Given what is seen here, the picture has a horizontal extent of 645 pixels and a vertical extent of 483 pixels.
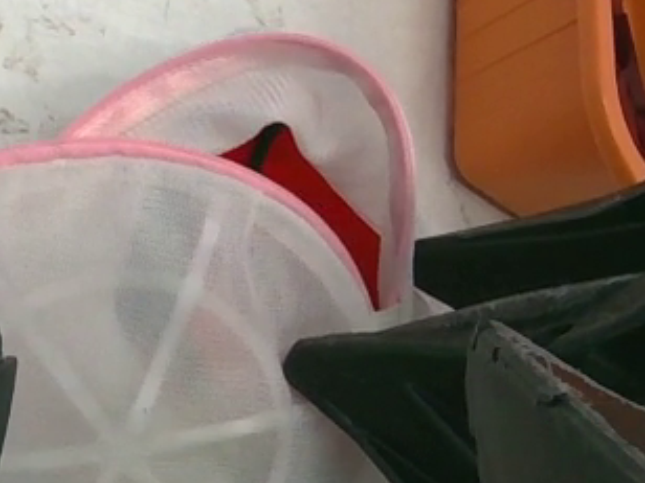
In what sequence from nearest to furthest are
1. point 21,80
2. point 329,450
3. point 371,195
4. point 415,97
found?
point 329,450 → point 371,195 → point 21,80 → point 415,97

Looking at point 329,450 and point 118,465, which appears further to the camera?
point 329,450

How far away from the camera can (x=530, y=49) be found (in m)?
0.450

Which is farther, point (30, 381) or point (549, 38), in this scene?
point (549, 38)

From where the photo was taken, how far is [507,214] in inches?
20.67

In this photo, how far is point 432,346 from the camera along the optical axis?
0.215 m

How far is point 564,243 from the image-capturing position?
0.889 ft

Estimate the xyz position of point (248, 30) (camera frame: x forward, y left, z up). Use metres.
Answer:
(0.395, 0.033, 0.093)

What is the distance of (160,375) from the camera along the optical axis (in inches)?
9.04

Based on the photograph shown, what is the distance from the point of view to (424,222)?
1.524ft

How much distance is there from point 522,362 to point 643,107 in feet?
1.912

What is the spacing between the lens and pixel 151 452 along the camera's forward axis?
0.760 feet

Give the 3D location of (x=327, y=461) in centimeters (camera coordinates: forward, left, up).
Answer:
(25.1, -0.1, -6.0)

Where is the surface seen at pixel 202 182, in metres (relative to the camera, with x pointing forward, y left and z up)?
(0.230, 0.031, 0.015)

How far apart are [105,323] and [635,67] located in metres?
0.543

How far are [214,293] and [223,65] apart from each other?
2.82 inches

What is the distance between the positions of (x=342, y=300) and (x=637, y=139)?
16.77 inches

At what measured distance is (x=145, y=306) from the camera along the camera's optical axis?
22.7cm

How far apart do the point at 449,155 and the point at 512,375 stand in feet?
1.242

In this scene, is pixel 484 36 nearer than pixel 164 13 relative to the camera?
No

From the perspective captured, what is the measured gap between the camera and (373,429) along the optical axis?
0.758ft

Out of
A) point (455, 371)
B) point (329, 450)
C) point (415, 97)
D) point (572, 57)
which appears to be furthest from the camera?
point (415, 97)

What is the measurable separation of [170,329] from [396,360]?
0.189 feet
